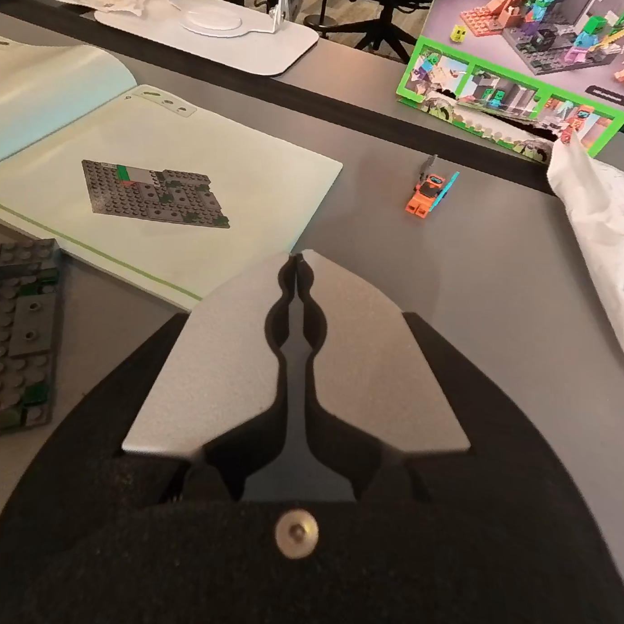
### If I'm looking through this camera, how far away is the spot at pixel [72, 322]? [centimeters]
17.8 cm

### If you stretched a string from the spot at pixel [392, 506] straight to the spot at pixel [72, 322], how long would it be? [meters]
0.181 m

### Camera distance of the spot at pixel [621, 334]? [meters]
0.216 m

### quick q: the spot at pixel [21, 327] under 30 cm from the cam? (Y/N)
Y

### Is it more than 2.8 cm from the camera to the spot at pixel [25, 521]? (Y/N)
Y

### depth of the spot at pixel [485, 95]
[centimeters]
33.0 cm

